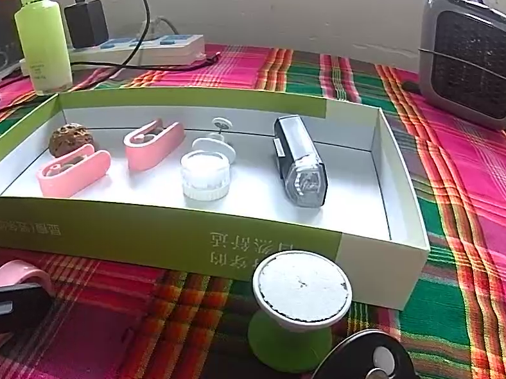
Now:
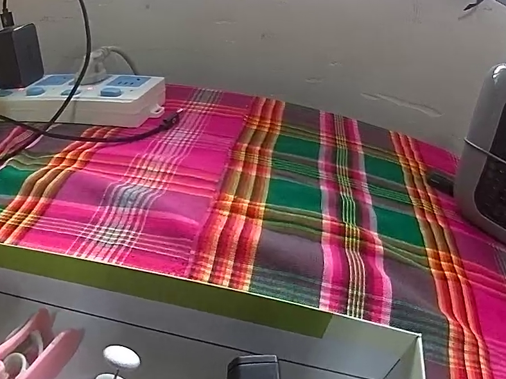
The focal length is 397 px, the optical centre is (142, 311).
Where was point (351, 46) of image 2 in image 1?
[340, 8]
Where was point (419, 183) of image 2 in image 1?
[395, 88]
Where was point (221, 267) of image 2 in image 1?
hidden
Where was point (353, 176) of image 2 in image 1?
[345, 83]
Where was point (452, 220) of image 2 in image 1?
[420, 105]
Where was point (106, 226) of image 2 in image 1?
hidden
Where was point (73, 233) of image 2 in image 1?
hidden
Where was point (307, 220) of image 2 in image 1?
[313, 97]
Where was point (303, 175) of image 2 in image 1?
[309, 82]
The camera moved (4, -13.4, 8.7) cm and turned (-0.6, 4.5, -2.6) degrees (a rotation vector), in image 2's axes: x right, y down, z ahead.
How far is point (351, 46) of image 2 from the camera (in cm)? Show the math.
In image 1: (340, 8)
Lens distortion: too large to triangulate
Estimated depth: about 32.8 cm
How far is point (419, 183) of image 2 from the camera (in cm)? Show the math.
In image 1: (395, 88)
Lens distortion: too large to triangulate
Estimated depth: about 25.0 cm
